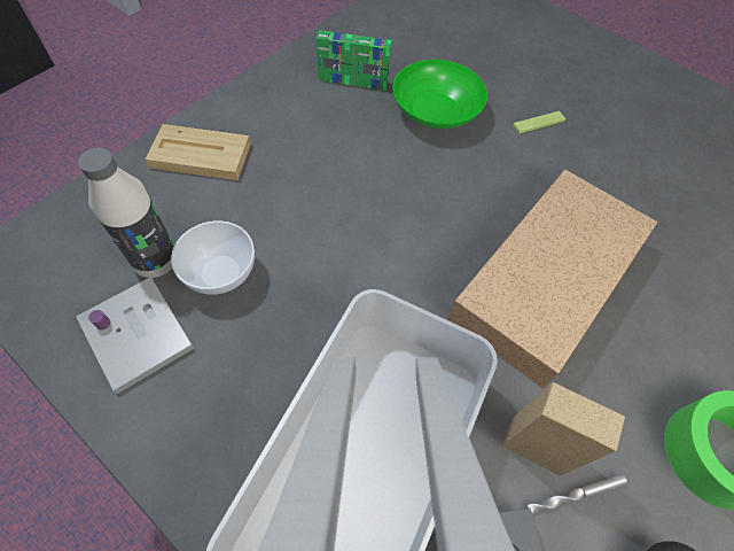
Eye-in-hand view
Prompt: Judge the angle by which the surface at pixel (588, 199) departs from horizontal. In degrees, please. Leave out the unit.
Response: 0

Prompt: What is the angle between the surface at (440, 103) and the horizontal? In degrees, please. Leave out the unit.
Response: 0

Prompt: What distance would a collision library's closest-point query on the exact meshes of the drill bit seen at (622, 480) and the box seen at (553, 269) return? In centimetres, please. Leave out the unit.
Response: 10.3

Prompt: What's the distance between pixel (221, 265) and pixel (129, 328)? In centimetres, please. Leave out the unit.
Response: 12.5

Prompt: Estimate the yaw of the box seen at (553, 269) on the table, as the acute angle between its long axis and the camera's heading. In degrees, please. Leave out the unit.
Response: 36

